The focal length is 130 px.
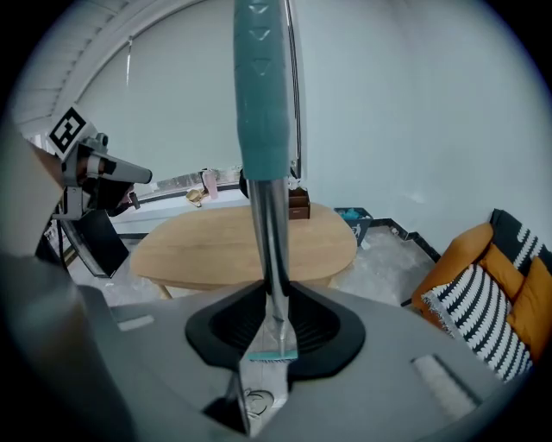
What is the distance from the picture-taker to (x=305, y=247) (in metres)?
0.41

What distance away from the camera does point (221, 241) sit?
0.47 m

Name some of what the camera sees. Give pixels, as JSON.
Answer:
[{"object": "broom", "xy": [263, 129]}]

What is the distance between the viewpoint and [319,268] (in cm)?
33.7

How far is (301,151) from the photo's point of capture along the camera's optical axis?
103.0 centimetres

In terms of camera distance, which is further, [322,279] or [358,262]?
[358,262]

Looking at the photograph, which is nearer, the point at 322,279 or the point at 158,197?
the point at 322,279

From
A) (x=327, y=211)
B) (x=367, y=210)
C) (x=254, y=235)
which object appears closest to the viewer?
(x=254, y=235)

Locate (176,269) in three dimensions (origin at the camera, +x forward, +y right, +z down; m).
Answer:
(0.349, -0.330, 0.167)

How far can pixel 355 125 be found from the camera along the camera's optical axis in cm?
71.4

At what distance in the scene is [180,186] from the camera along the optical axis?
1341mm

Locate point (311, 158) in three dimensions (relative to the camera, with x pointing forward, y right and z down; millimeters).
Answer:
(851, 243, -425)

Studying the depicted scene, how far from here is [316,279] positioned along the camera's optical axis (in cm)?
31.1

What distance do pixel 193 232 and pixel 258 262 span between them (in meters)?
0.37

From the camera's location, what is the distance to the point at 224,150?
1024mm

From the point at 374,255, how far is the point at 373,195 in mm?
513

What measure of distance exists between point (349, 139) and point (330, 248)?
82.5 cm

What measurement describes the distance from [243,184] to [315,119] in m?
0.67
